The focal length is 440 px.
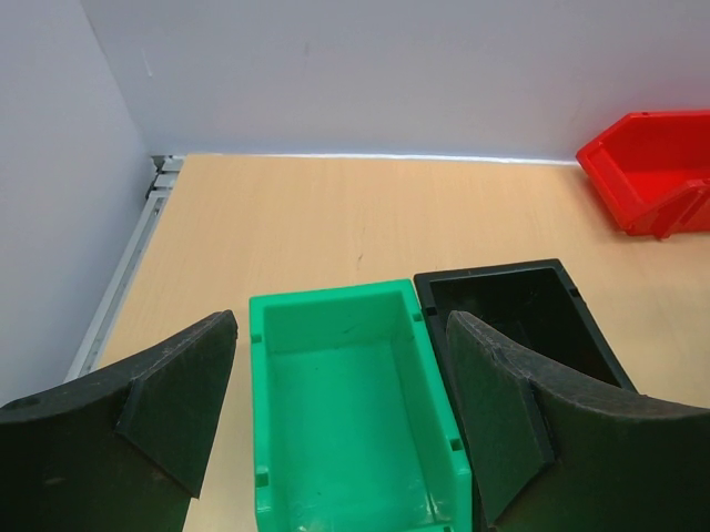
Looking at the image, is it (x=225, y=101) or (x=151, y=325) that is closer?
(x=151, y=325)

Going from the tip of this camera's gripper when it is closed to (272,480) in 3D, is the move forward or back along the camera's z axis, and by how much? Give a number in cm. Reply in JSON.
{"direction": "forward", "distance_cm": 9.8}

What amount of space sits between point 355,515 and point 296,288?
19.9 cm

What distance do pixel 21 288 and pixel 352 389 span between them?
0.277m

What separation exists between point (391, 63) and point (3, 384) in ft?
1.462

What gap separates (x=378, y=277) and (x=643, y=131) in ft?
1.121

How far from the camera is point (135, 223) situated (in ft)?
1.682

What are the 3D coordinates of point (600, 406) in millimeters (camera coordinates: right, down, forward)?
(38, 21, 68)

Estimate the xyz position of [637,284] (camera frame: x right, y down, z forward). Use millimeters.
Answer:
(273, 12, 421)

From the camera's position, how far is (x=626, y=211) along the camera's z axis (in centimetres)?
43.5

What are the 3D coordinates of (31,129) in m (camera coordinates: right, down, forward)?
(-0.267, -0.117, 0.351)

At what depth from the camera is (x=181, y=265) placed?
427mm

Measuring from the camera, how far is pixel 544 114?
0.489 m

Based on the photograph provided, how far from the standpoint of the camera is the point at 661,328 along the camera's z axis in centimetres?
39.0

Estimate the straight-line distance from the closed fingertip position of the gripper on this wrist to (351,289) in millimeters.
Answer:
169

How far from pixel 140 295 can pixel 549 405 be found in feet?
1.339

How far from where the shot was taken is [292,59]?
0.447 meters

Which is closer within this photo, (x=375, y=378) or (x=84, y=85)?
(x=375, y=378)

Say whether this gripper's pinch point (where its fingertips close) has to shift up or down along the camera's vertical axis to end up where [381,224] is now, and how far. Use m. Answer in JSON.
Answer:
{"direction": "up", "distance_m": 0.067}

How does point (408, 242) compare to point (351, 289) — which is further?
point (408, 242)

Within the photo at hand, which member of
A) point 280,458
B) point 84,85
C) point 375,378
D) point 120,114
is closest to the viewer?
point 280,458

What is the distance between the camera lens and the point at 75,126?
0.406 m

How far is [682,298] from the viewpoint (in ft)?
1.348

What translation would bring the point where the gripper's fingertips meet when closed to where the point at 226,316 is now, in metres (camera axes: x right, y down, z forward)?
(-0.037, -0.002, -0.009)

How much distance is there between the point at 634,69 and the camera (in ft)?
1.456

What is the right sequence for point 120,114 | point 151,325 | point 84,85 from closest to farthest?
point 151,325 → point 84,85 → point 120,114

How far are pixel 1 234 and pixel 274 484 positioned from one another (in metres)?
0.277
